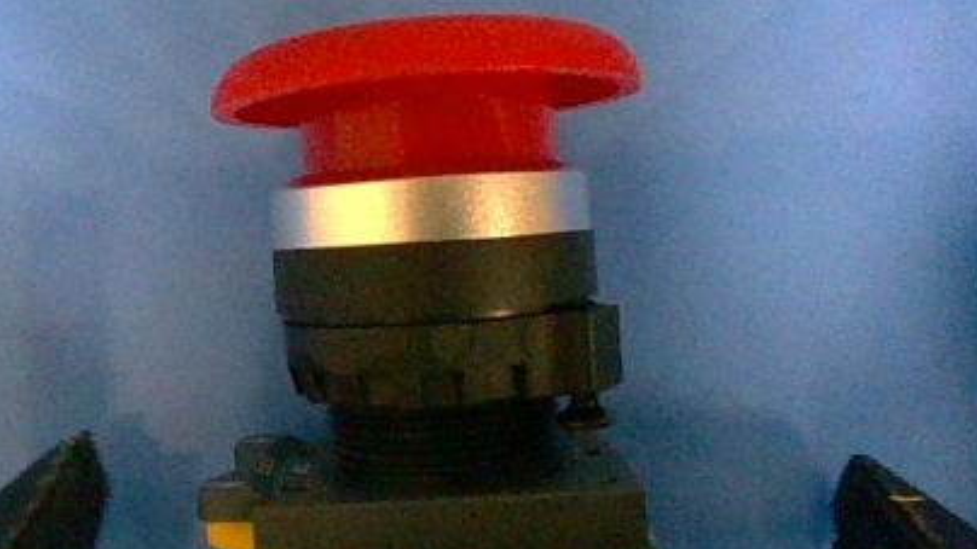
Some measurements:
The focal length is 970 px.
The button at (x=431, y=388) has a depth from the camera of 7.6 cm.
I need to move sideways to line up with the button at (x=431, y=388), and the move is 0.4 cm left.
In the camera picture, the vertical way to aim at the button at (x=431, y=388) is up.
